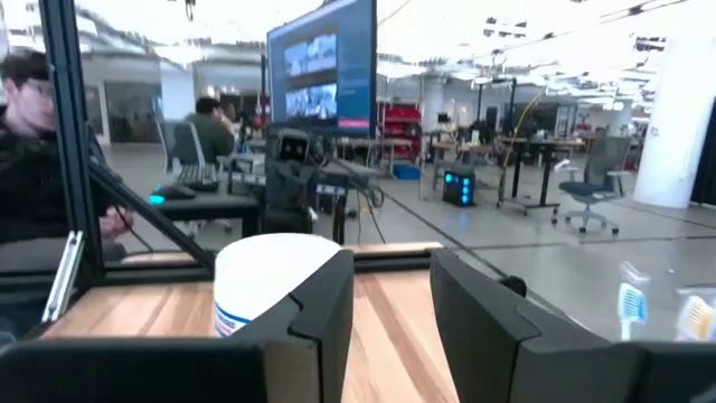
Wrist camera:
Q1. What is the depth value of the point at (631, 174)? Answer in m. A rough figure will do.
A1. 5.3 metres

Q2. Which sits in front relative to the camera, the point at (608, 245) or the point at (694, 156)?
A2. The point at (608, 245)

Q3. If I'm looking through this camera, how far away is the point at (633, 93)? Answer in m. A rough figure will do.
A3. 4.9 metres

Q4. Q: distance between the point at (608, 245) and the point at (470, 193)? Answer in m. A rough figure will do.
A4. 1.8 metres

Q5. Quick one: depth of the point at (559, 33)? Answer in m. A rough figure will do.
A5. 4.9 metres

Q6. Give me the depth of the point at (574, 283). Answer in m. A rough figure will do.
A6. 2.8 metres

